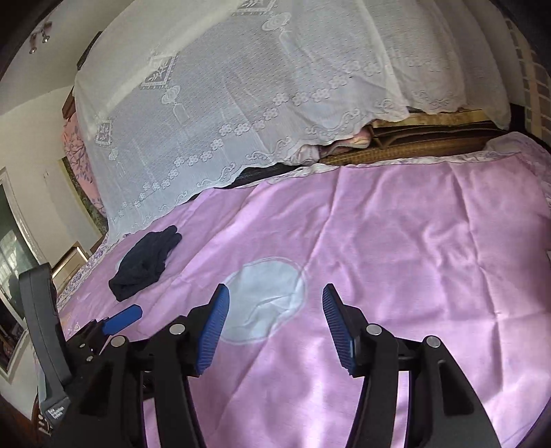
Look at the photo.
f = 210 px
The camera is separated from the spot at column 333, row 313 by 9.7 cm.
Of the spot at column 216, row 137 and the spot at column 264, row 82, the more remote from the camera is the spot at column 216, row 137.
The direct distance between the spot at column 421, row 118 and the spot at column 333, row 313 works out to 61.0 cm.
The scene depth at the spot at column 421, row 118 is 41.9 cm.
The depth of the spot at column 339, row 102 is 46.9 cm.
From the viewpoint of this photo, the spot at column 232, row 103 is 57.4 cm away.
The spot at column 264, row 82 lies at a distance from the spot at column 204, row 227 of about 45.9 cm.
The spot at column 204, row 227 lies at roughly 55.0 cm from the camera.
